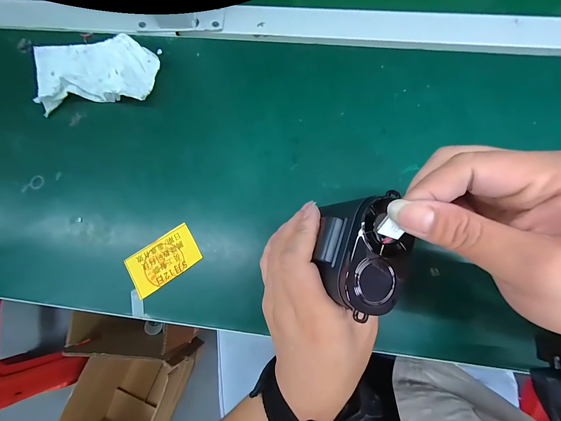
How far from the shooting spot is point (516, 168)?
11.0 cm

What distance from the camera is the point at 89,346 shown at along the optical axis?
2.360 feet

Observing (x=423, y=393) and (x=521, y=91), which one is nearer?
(x=423, y=393)

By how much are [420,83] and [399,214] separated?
0.662 ft

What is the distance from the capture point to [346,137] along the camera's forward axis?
0.255m

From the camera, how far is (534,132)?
0.242 meters

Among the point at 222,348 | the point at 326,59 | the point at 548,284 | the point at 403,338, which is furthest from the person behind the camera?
the point at 222,348

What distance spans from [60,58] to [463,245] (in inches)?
15.58

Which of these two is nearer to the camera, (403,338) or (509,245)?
(509,245)

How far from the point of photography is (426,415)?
19.5 cm

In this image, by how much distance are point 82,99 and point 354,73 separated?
28.6 centimetres

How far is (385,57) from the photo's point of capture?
10.61 inches

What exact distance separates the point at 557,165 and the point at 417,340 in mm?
167

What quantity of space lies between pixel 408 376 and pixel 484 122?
260 millimetres

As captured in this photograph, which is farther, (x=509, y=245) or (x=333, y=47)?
(x=333, y=47)

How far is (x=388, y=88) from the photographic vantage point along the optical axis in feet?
0.859

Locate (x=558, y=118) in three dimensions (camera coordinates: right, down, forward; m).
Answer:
(0.265, -0.087, 0.246)

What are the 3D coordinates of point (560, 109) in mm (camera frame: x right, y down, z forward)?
(270, -97, 250)

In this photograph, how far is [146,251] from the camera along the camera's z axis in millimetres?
236

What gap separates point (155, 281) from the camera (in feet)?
0.750

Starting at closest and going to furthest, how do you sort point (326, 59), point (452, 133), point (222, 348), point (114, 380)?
1. point (452, 133)
2. point (326, 59)
3. point (222, 348)
4. point (114, 380)

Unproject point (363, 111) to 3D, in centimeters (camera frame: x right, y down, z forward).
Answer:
(8.3, -10.0, 25.8)

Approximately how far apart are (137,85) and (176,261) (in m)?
0.182
